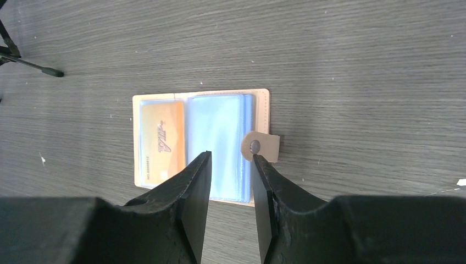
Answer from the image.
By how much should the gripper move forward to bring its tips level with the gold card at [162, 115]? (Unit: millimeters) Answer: roughly 91 millimeters
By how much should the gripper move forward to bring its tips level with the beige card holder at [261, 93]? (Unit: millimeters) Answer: roughly 76 millimeters
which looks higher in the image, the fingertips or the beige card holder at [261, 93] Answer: the beige card holder at [261, 93]
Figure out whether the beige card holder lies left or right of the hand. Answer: right
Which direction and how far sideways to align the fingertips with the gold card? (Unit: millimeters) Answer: left: 73 millimeters
